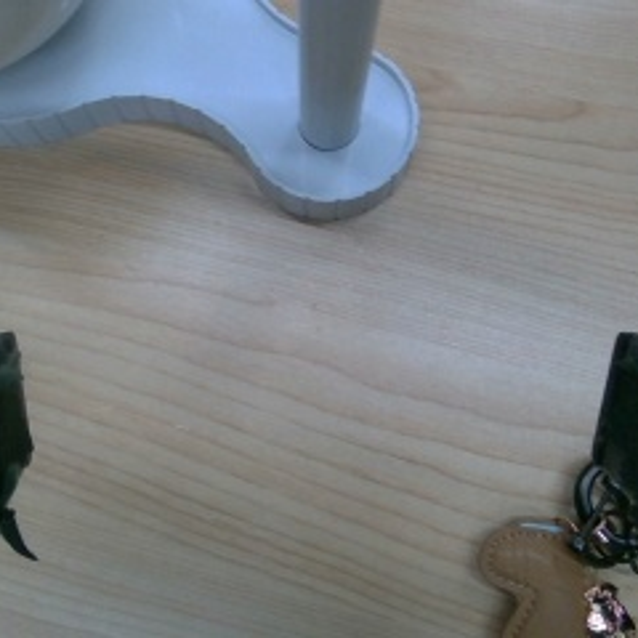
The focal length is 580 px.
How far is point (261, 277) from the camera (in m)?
0.196
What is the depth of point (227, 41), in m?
0.199
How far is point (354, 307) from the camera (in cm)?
19.2
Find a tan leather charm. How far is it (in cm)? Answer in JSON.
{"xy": [530, 564], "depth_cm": 16.6}
